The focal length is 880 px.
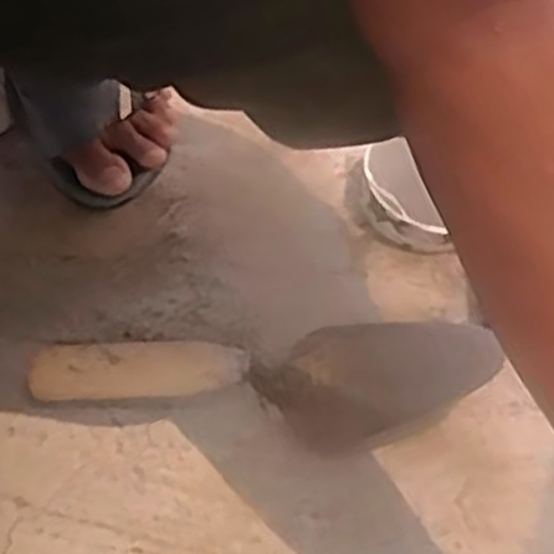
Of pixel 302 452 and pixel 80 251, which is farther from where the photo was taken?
pixel 80 251

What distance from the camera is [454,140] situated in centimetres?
33.7

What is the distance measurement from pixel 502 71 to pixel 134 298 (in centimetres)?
37.7

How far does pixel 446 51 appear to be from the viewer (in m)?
0.318

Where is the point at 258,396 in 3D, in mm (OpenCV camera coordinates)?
(-12, 76, 582)

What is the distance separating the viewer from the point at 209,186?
0.696m

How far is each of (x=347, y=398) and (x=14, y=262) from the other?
263 millimetres

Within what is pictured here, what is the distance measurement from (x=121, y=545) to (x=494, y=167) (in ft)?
1.095

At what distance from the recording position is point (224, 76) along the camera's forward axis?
1.495 ft

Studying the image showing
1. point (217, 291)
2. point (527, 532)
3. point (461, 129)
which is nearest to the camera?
point (461, 129)

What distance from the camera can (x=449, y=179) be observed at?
1.153 feet

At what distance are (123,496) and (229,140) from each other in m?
0.299

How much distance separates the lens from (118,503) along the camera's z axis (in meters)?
0.548

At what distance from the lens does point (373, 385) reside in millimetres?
577

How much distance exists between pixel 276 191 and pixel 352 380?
0.183 meters

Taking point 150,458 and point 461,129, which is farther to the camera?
point 150,458

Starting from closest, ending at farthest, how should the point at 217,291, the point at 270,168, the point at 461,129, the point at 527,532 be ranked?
1. the point at 461,129
2. the point at 527,532
3. the point at 217,291
4. the point at 270,168

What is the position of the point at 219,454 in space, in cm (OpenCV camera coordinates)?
(-3.7, 10.9, 56.6)

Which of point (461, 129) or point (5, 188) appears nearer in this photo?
point (461, 129)

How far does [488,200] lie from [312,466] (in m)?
0.272

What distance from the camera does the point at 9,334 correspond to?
610 mm

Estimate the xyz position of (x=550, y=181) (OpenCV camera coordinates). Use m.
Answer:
(0.098, -0.035, 0.319)

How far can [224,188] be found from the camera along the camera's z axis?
0.697m
